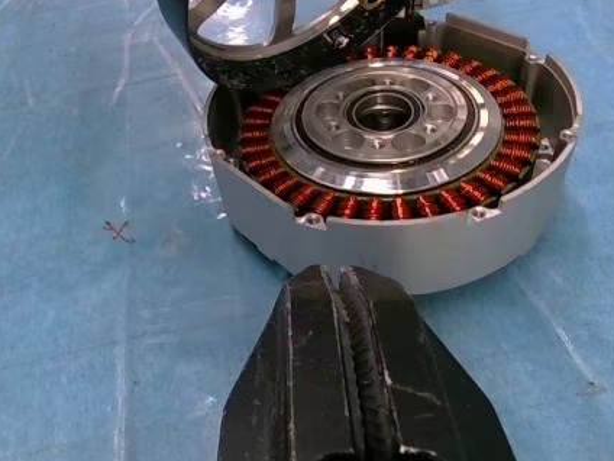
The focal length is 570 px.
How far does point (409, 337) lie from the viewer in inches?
2.91

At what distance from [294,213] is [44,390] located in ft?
0.261

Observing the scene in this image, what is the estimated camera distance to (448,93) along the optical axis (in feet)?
0.478

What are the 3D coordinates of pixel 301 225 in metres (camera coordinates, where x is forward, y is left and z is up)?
(0.126, 0.001, 0.001)

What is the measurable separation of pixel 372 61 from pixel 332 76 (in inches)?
0.46

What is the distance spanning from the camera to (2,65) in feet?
0.800

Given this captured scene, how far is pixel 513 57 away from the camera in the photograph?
0.155m

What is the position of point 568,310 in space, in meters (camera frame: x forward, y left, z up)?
(0.150, -0.066, -0.021)

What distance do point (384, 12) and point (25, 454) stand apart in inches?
5.62

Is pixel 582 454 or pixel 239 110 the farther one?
pixel 239 110

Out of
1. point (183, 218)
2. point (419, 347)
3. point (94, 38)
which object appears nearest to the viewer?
point (419, 347)

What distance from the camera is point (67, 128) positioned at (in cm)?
21.1

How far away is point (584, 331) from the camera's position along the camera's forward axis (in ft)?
0.477

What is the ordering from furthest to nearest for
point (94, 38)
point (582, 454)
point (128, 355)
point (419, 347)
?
1. point (94, 38)
2. point (128, 355)
3. point (582, 454)
4. point (419, 347)

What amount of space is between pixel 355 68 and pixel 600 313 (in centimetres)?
8.9

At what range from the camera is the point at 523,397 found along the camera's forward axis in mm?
135

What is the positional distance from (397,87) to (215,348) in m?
0.082

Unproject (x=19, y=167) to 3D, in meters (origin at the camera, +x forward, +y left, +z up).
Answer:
(0.198, 0.103, 0.023)

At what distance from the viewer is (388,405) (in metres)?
0.064

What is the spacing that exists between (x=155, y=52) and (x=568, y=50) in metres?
0.167

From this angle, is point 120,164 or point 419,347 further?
point 120,164

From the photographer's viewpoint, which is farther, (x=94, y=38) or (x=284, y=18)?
(x=94, y=38)

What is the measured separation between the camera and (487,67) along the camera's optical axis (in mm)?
152
